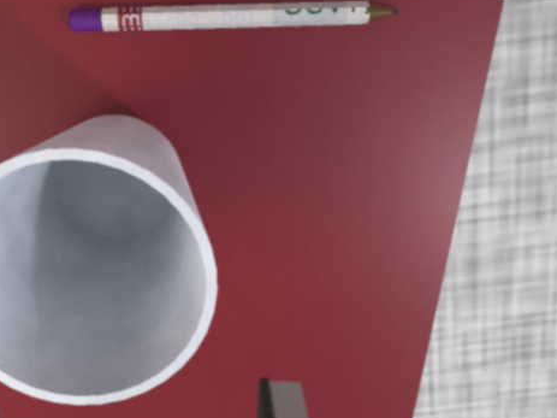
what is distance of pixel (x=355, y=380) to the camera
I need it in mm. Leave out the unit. 324
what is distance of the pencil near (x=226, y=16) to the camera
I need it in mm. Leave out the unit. 251
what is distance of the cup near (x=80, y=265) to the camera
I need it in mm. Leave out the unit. 255
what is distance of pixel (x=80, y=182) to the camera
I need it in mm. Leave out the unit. 271
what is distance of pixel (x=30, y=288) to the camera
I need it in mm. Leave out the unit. 225
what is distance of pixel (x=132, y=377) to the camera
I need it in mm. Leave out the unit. 201
